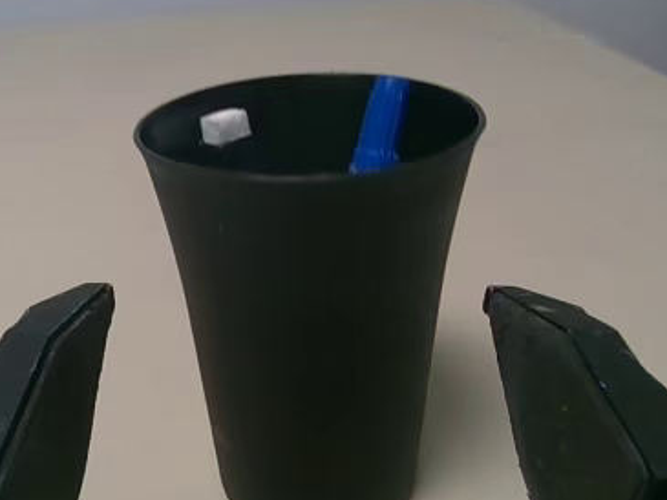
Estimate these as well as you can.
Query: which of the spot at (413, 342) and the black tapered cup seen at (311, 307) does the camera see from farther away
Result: spot at (413, 342)
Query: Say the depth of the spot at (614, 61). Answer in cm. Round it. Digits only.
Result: 69
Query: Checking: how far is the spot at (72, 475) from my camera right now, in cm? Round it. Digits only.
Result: 10
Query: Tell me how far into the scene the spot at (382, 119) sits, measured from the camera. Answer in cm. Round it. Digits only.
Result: 19
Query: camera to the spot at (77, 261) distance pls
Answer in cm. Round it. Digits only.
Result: 35
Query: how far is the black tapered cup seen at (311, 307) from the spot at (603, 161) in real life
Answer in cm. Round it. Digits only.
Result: 35
